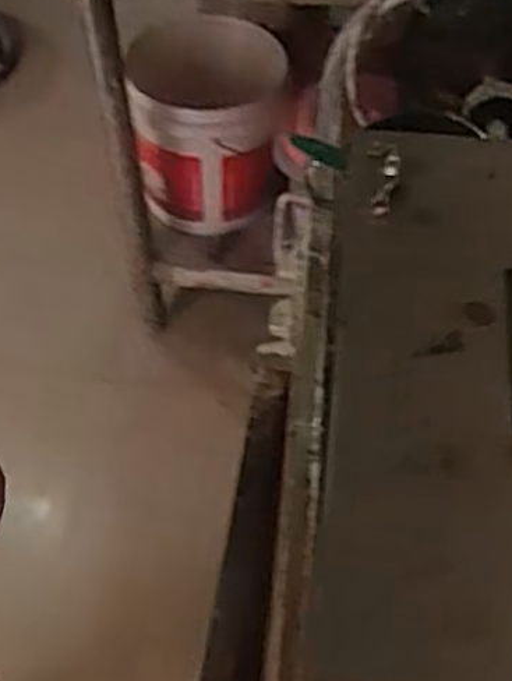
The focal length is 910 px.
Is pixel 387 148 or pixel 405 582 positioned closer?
pixel 405 582

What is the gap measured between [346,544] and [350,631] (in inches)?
1.94

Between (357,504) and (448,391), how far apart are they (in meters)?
0.097

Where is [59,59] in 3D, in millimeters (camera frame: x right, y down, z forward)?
(-414, -592, 1954)

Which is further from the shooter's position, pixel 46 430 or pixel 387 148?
pixel 46 430

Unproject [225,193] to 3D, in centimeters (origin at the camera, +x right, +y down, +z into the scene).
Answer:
(-5.0, -24.0, 150.1)

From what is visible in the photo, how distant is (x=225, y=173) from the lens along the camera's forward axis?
4.841 ft

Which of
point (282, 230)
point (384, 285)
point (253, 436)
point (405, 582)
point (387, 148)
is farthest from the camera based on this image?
point (282, 230)

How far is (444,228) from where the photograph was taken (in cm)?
64.0

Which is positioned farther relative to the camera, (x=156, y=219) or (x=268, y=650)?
(x=156, y=219)

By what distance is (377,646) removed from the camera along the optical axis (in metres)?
0.453

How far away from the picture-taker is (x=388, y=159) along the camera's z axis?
0.662 metres

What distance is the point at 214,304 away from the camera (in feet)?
5.194

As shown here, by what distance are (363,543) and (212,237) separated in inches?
42.66

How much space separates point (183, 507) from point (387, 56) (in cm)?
80.0

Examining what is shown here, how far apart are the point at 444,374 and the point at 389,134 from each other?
226mm

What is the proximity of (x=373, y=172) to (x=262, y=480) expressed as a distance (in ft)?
1.067

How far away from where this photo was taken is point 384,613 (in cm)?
46.5

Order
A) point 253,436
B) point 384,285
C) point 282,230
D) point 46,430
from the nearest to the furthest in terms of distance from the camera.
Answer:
1. point 384,285
2. point 253,436
3. point 282,230
4. point 46,430

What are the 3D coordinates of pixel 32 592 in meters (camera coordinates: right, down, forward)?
(-0.378, 0.428, 1.543)

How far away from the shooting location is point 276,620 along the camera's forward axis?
0.698m

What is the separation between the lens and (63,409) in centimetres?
172.4

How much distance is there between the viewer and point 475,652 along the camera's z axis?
45.1cm
